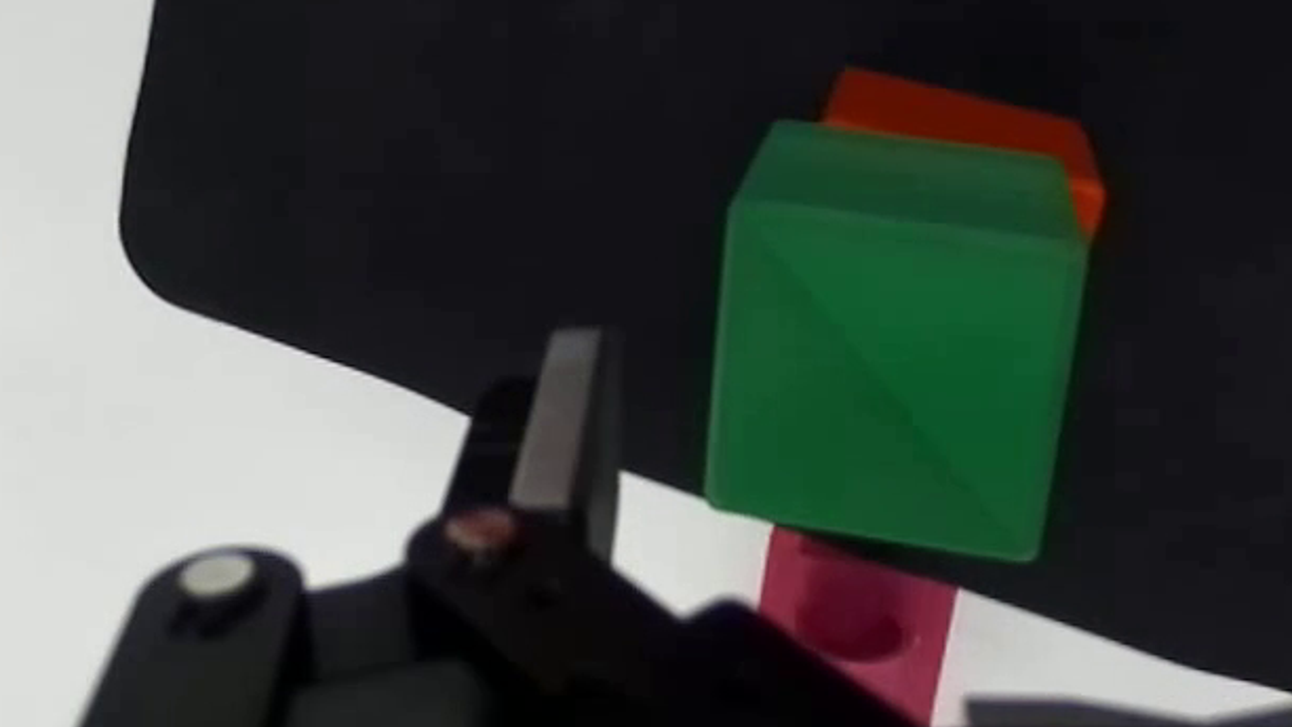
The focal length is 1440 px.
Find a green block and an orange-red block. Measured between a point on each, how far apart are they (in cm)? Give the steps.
Green block: pixel (898, 304), depth ≈ 19.9 cm
Orange-red block: pixel (907, 97), depth ≈ 27.9 cm
Gap across the image ≈ 3.6 cm
Depth gap = 27.9 − 19.9 = 8.0 cm
Distance = √(gap across the image² + depth gap²) = √(3.6² + 8.0²) = 8.8 cm
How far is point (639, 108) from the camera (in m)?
0.305
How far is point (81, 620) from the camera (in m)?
0.371
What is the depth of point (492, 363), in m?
0.330
